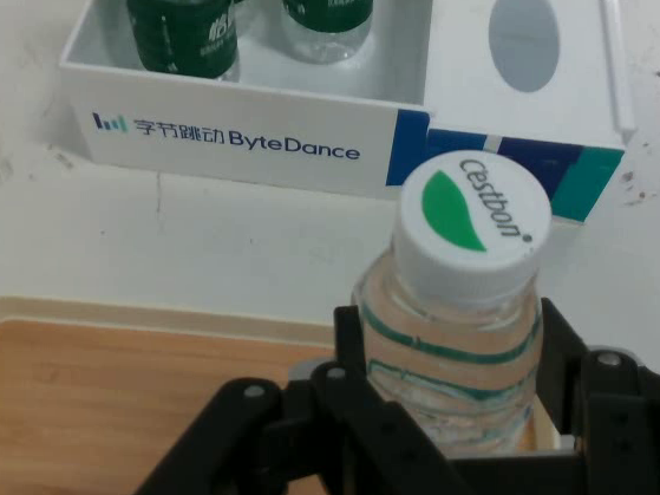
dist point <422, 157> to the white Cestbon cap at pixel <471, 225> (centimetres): 24.8
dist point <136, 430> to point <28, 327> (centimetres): 8.2
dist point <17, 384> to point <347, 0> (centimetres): 29.0
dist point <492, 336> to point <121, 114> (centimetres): 29.3
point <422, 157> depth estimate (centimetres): 39.6
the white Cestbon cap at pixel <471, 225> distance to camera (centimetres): 15.2
